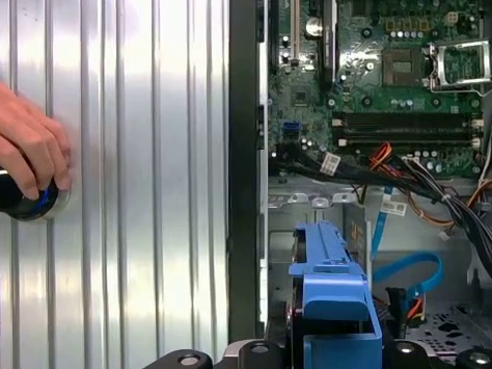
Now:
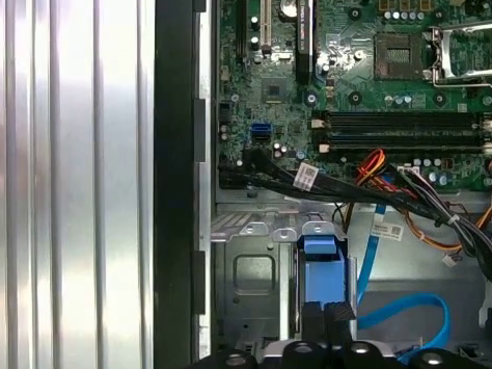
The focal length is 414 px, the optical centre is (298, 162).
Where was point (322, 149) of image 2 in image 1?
[341, 143]
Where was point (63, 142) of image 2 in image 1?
[127, 138]
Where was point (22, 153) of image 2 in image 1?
[94, 147]
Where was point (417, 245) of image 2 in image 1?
[418, 221]
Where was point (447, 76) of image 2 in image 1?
[442, 84]
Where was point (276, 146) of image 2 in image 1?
[303, 140]
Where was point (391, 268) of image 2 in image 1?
[397, 240]
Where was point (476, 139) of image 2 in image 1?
[466, 135]
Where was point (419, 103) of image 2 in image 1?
[419, 105]
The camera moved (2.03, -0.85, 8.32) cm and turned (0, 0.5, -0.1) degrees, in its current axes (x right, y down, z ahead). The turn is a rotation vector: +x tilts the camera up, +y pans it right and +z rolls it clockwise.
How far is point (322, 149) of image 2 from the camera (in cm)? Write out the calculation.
Match in image 1: (341, 143)
Lens distortion: small
Without the rotation = (341, 143) rotated by (0, -0.5, 0.1) degrees = (337, 143)
Shift in x = 337 - 322 = 15 px
Pixels from centre = 337 - 298 = 39 px
Depth = (focal length × move right - pixels from centre × move ahead) / shift = (414 × 2.03 - 39 × 8.32) / 15 = (840.42 - 324.48) / 15 = 515.94 / 15 = 34.4 cm
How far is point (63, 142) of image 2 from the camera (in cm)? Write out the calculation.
Match in image 1: (127, 138)
Lens distortion: small
Without the rotation = (127, 138) rotated by (0, -0.5, 0.1) degrees = (123, 138)
Shift in x = 123 - 63 = 60 px
Pixels from centre = 123 - 298 = -175 px
Depth = (focal length × move right - pixels from centre × move ahead) / shift = (414 × 2.03 - (-175) × 8.32) / 60 = (840.42 - (-1456)) / 60 = 2296.42 / 60 = 38.3 cm
